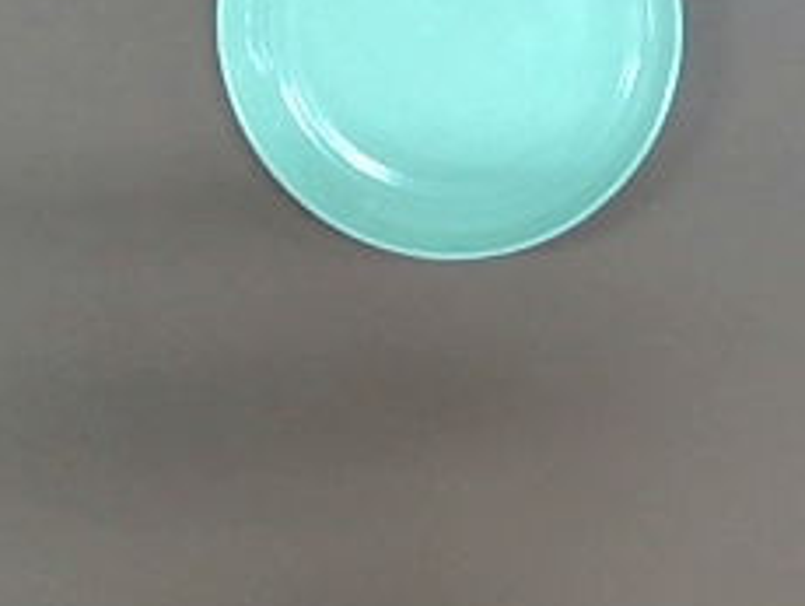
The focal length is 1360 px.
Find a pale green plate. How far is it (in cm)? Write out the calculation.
Position in the image: (453, 22)
Endpoints: (215, 26), (684, 26)
Size in pixels = 684 - 215 = 469 px
Real size ~ 19.9 cm
Distance = focal length * real size / size in pixels = 1360 * 19.9 / 469 = 57.7 cm
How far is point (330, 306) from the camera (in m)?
0.62
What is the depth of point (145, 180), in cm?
61.6
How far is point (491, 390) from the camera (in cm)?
63.0
